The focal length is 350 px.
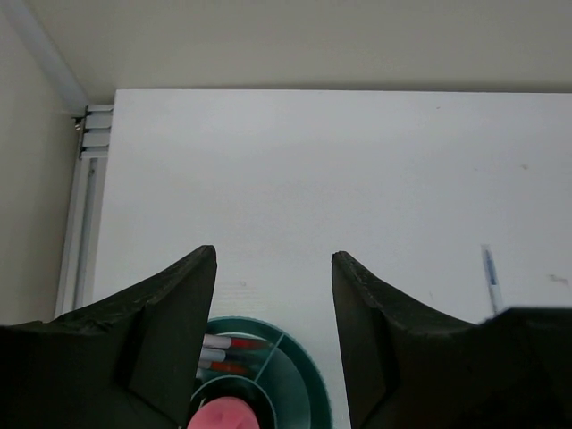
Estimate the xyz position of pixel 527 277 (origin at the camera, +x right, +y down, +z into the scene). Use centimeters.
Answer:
(29.8, 7.4, 42.8)

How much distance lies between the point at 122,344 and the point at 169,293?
0.027 meters

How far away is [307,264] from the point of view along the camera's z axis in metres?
0.399

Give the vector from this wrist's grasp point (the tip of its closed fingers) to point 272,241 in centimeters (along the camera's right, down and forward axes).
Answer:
(-1.0, 1.1, 25.7)

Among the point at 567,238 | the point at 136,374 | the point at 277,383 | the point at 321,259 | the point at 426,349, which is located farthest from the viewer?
the point at 567,238

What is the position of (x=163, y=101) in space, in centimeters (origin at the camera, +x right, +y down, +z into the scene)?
(-16.7, -15.8, 47.4)

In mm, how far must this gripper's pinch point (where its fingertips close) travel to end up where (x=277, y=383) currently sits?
186

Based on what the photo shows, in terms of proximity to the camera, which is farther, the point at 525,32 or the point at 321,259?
the point at 525,32

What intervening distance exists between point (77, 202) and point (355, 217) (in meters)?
0.339

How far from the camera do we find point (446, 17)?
436 millimetres

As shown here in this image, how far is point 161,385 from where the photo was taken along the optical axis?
89 millimetres

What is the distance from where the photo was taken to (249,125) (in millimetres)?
474

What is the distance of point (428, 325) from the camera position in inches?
2.72

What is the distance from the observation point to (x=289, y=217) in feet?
1.385

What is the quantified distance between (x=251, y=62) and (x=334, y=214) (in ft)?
0.755

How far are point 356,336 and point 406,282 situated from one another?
0.335 metres

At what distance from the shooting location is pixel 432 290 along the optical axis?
405 mm

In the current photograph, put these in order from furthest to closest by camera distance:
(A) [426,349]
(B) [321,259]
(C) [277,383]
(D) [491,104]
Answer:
(D) [491,104]
(B) [321,259]
(C) [277,383]
(A) [426,349]

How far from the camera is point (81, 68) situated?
1.446 feet

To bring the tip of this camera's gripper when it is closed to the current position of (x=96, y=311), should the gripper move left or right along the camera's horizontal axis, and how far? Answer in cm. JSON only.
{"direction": "left", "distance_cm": 3.8}

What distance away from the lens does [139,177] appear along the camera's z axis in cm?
42.1

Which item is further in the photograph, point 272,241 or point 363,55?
point 363,55

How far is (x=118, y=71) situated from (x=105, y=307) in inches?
18.02

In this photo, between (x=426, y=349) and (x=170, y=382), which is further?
(x=170, y=382)

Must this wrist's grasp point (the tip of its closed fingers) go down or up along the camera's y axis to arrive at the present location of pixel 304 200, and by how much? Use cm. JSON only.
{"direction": "up", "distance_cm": 3.8}

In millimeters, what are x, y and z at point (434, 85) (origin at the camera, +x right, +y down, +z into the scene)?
(232, -206, 544)

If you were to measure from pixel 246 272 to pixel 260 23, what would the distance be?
0.960ft
